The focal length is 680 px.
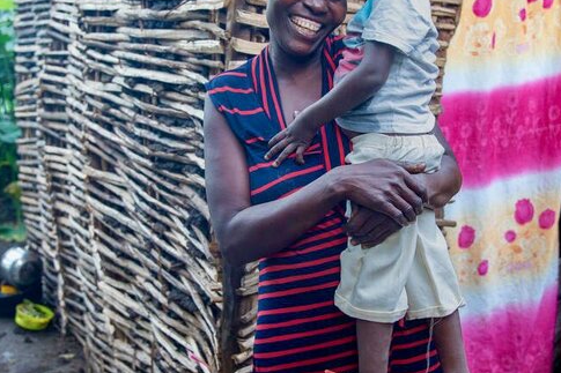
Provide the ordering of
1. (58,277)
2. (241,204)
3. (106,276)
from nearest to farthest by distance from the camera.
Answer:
(241,204) < (106,276) < (58,277)

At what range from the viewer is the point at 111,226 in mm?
4012

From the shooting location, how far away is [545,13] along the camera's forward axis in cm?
331

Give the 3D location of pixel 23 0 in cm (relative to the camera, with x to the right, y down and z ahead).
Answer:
(-208, -152, 569)

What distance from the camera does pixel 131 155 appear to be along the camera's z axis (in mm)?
3443

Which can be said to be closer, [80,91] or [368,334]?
[368,334]

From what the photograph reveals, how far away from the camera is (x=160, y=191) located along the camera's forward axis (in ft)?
10.3

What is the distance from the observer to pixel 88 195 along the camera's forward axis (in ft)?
13.7

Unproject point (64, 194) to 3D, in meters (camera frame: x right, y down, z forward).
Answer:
(-1.53, 0.05, 5.00)

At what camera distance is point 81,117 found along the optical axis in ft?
14.0

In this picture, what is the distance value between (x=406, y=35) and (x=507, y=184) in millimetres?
2126

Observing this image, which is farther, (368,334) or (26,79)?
(26,79)

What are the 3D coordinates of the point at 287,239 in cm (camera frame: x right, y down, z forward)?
(2, 12, 153)

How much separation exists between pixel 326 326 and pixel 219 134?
1.76ft

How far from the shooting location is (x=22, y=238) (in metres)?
7.62

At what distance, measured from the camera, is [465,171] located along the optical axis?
3.35m

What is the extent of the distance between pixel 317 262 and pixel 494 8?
6.98 ft

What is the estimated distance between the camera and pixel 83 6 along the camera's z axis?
152 inches

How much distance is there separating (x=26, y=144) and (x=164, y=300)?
126 inches

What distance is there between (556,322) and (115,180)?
2.68m

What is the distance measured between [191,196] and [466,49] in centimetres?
151

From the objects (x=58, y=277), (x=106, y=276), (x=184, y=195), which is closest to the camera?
(x=184, y=195)
